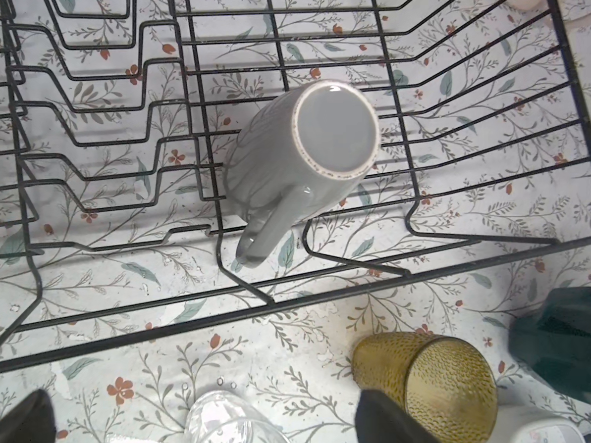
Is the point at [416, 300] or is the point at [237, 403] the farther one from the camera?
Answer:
The point at [416, 300]
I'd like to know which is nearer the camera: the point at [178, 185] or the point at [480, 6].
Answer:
The point at [178, 185]
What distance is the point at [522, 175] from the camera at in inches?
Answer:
13.2 inches
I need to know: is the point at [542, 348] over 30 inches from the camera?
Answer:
No
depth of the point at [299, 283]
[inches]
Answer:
12.0 inches
